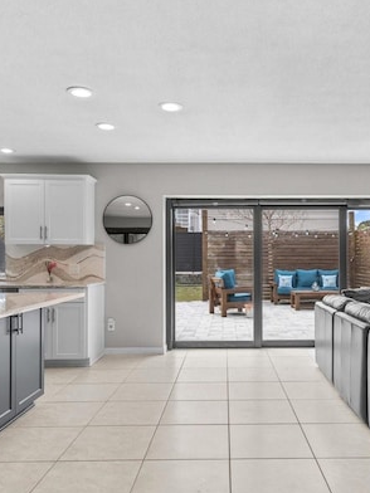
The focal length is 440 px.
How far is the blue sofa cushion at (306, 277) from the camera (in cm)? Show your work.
Opposite edges: (294, 278), (318, 278)
True span ≈ 30.7 cm
Span in pixels = 318 - 294 = 24 px
Depth = focal length × true span / span in pixels = 440 × 30.7 / 24 = 562.8 cm
